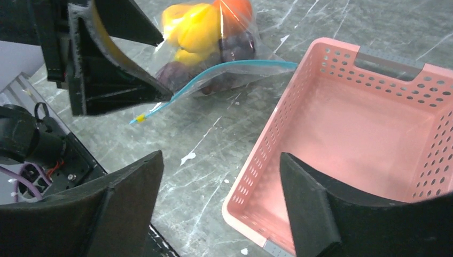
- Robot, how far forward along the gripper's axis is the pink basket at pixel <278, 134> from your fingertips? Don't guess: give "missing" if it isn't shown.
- 0.143 meters from the fingertips.
